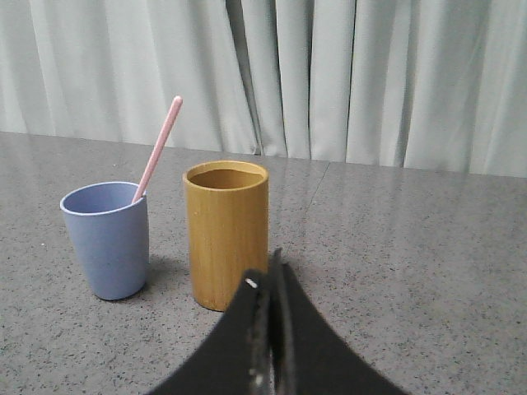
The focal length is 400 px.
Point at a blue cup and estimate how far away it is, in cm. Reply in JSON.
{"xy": [107, 226], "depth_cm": 37.0}
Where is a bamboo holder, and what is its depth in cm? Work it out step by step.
Location: (227, 191)
Opposite edges: (188, 235), (267, 235)
Size in pixels = 267 - 188 = 79 px
Physical size ≈ 7.3 cm
Distance = focal length * physical size / size in pixels = 400 * 7.3 / 79 = 37.0 cm
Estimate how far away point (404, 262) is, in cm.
47.6
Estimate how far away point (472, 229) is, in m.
0.550
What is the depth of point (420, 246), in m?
0.511
